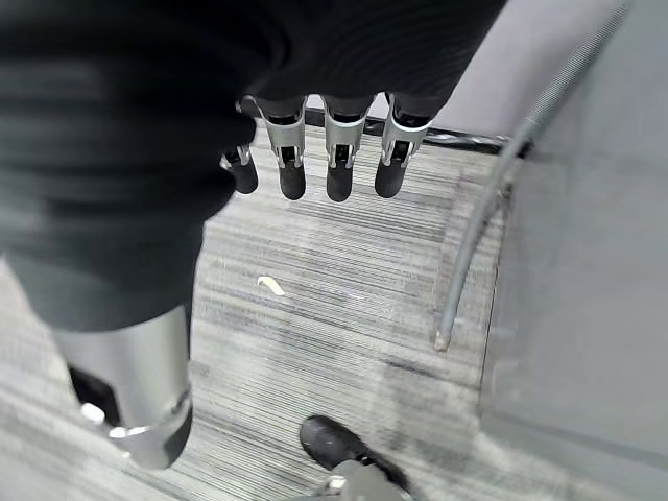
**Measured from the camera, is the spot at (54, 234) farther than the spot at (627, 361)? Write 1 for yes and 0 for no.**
0

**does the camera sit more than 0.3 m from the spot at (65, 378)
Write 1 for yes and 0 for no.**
1

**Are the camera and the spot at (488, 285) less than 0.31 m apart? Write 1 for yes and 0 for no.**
0

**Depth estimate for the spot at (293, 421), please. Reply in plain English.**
Roughly 0.605 m.

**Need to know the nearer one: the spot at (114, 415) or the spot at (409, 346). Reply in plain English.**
Going with the spot at (114, 415).

